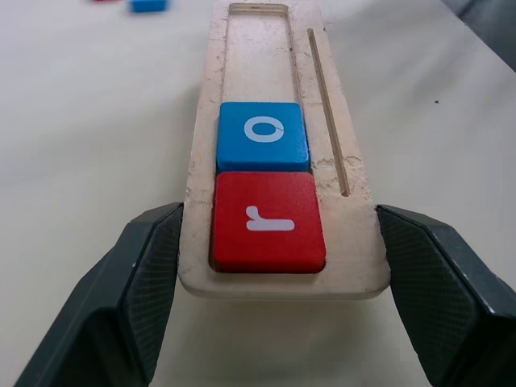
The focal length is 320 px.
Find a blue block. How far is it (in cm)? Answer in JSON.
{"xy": [262, 136], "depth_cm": 10.6}
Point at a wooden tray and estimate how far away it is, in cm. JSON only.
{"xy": [269, 54], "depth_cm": 14.8}
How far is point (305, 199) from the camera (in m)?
0.09
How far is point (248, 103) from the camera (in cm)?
11.6
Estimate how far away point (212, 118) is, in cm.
11.7
